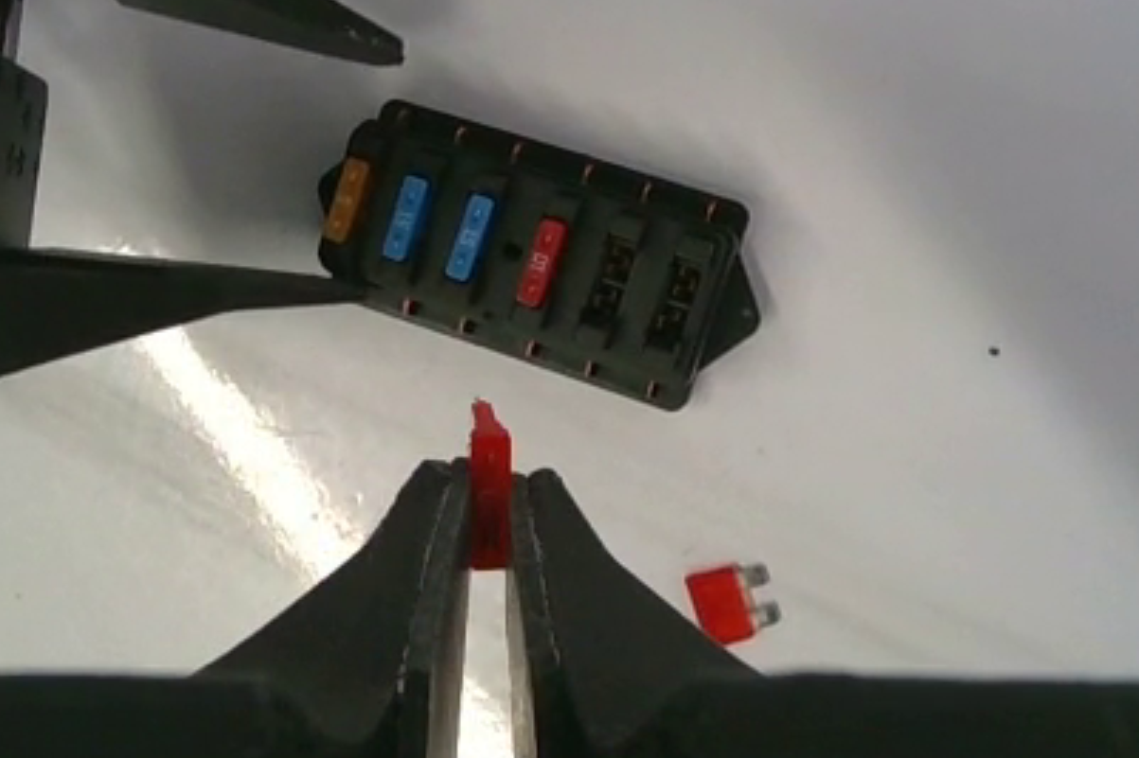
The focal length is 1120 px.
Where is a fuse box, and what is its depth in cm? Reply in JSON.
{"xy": [592, 268], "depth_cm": 24.9}
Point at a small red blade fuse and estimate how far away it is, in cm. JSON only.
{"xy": [489, 447], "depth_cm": 14.2}
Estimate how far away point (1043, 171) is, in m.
0.252
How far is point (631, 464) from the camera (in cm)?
27.9
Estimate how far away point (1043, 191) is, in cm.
25.3
